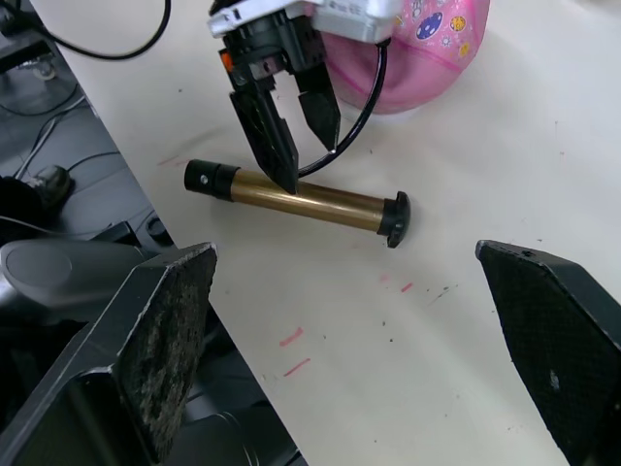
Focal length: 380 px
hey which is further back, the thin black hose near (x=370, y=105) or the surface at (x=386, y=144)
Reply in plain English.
Checking the thin black hose near (x=370, y=105) against the surface at (x=386, y=144), the farther from the camera turns out to be the surface at (x=386, y=144).

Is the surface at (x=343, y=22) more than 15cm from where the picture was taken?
Yes.

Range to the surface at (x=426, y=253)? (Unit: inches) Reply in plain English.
The surface at (x=426, y=253) has a depth from the camera of 12.4in.

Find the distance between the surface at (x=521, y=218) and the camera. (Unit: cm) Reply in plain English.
From the lens, the surface at (x=521, y=218) is about 33.0cm away.

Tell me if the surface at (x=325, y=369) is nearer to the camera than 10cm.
No.

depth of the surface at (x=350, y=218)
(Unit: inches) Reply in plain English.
From the lens, the surface at (x=350, y=218) is about 12.1in away.

